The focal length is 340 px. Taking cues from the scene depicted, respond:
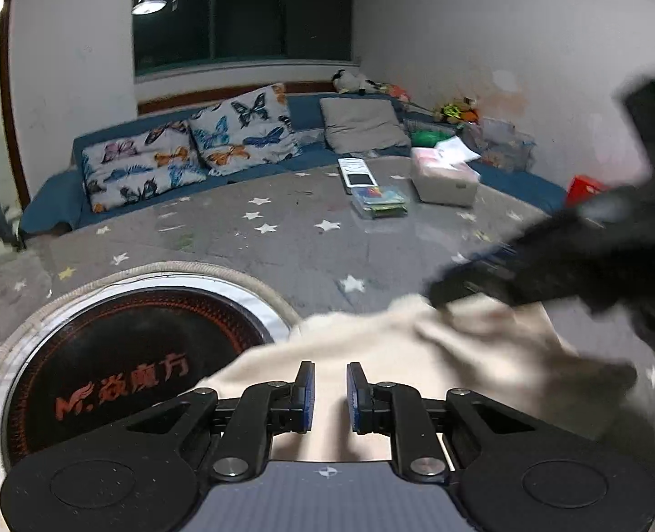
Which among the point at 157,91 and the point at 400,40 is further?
the point at 400,40

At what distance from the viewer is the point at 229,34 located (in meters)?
2.235

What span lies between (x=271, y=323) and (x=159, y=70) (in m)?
2.675

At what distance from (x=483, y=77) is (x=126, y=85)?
2.295 m

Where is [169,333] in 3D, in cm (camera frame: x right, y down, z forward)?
(-12.6, 5.2, 24.5)

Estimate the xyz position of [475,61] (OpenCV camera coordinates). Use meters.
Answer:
(1.039, -1.476, 1.911)

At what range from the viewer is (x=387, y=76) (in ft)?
8.656

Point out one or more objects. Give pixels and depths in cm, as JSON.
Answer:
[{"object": "round black cooktop", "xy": [114, 355], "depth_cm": 22.0}, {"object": "tissue box", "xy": [444, 182], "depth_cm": 44.7}, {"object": "cream garment", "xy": [419, 355], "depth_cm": 19.8}, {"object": "phone", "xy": [357, 175], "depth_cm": 52.7}]

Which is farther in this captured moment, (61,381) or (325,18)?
(325,18)

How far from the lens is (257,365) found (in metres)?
0.188

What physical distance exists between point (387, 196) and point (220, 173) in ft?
4.759

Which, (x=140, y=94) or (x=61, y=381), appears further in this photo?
(x=140, y=94)

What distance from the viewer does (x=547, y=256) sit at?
118 mm

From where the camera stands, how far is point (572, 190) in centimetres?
140.4

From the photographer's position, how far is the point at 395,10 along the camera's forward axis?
225.9 cm

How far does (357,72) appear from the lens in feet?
9.440

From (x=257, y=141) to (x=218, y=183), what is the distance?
0.445m

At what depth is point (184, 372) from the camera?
0.212 meters
